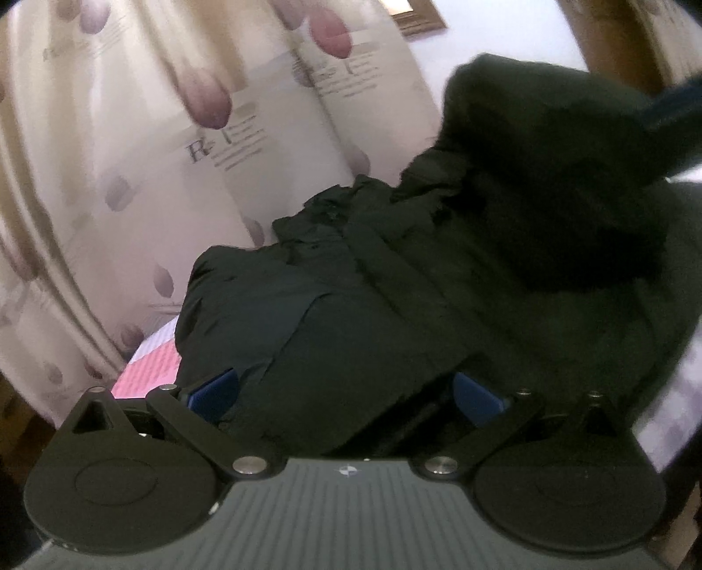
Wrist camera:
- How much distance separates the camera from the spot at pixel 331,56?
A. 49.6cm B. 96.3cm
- A. 49.6cm
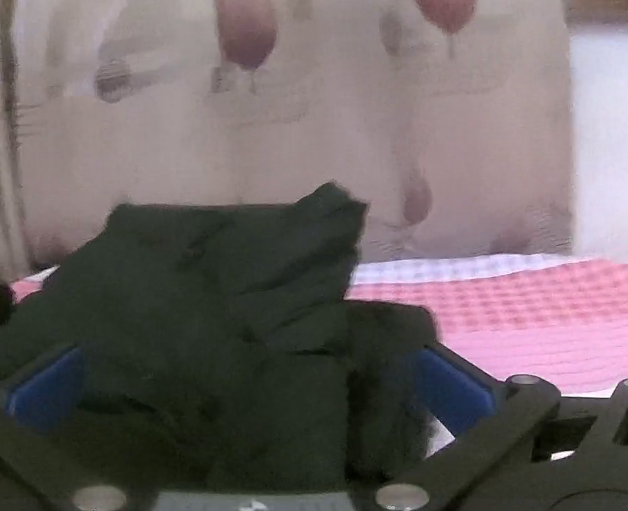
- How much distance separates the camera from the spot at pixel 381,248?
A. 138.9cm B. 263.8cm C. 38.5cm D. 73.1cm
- D. 73.1cm
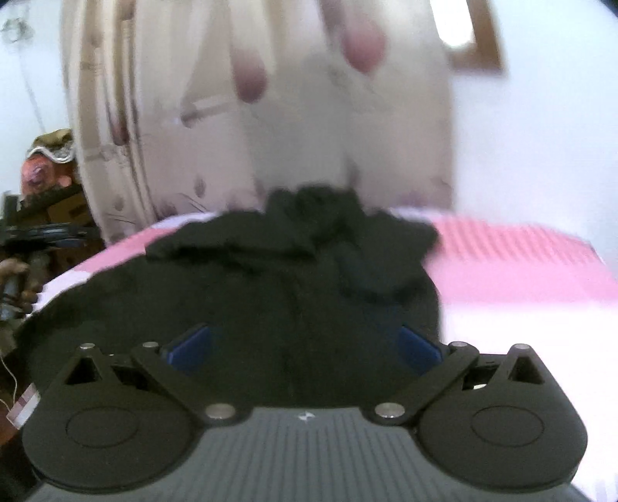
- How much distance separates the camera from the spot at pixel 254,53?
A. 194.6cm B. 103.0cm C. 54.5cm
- C. 54.5cm
